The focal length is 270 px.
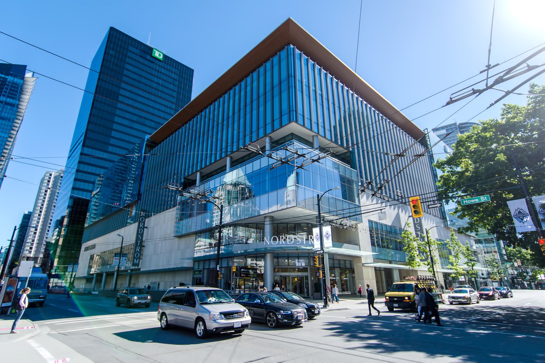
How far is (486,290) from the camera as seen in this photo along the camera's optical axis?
3488 centimetres

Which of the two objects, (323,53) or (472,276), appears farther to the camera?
(472,276)

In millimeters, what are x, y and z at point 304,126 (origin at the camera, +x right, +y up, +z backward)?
(3696, 6424, -31219)

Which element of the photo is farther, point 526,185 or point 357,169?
point 357,169

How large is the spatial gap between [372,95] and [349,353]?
1762 inches

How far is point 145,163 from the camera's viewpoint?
201ft

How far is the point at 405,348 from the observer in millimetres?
8195

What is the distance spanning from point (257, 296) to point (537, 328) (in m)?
12.8

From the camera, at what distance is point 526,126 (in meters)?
19.1

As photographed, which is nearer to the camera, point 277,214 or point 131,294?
point 131,294

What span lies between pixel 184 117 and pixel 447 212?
60629mm

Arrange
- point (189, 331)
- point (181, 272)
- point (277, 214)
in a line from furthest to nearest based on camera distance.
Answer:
point (181, 272) > point (277, 214) > point (189, 331)

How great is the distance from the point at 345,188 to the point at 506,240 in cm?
1730

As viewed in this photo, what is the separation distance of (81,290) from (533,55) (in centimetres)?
9517

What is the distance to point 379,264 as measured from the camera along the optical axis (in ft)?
120

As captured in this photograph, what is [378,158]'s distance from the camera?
4447 cm

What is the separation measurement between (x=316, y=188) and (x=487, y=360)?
953 inches

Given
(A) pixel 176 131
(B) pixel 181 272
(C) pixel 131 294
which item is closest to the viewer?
(C) pixel 131 294

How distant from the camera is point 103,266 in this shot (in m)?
65.1

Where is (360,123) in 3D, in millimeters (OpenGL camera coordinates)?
(13729, 9020, -41781)

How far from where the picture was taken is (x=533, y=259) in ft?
66.1

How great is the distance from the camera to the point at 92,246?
75.8 m

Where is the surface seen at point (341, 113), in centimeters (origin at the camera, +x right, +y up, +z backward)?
(965, 950, -3781)
